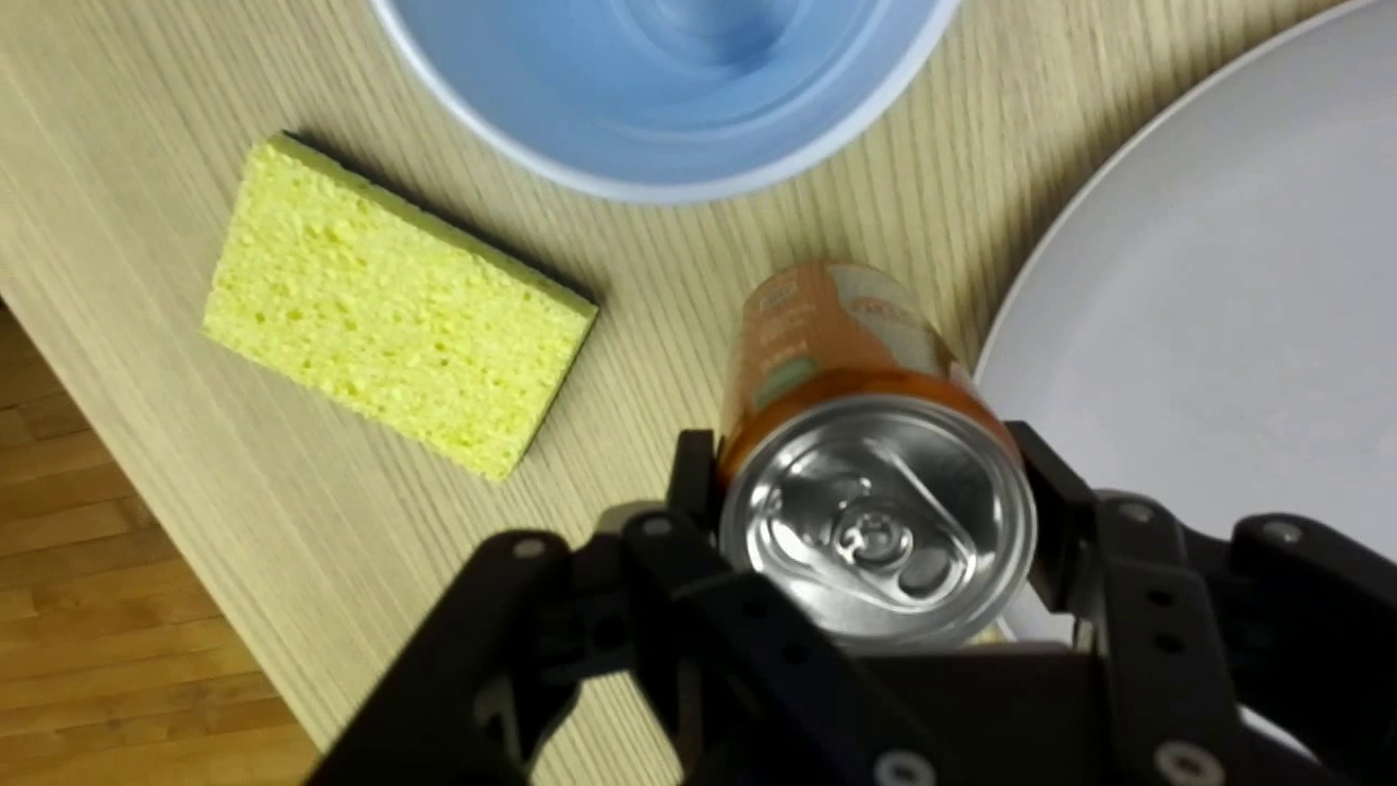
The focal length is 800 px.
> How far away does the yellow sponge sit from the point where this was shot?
about 0.247 m
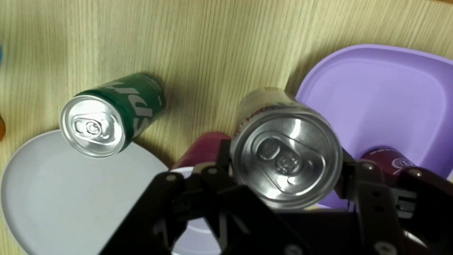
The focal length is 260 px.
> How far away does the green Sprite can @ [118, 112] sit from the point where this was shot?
about 0.199 m
